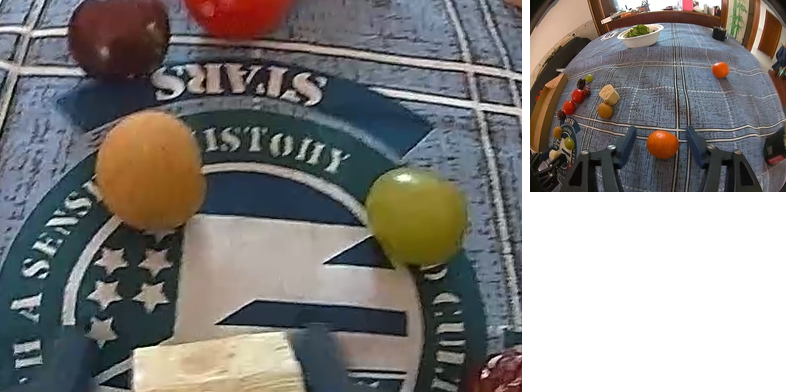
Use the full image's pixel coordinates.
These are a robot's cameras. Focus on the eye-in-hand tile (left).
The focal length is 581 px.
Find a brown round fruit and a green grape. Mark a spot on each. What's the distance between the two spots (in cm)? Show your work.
Brown round fruit: at (150, 171), depth ≈ 12.9 cm
Green grape: at (415, 216), depth ≈ 12.7 cm
Gap across the image ≈ 6.2 cm
Depth gap = 12.9 − 12.7 = 0.2 cm
Total distance = √(gap across the image² + depth gap²) = √(6.2² + 0.2²) = 6.2 cm
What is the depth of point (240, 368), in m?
0.10
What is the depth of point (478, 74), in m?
0.17
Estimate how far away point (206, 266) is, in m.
0.14
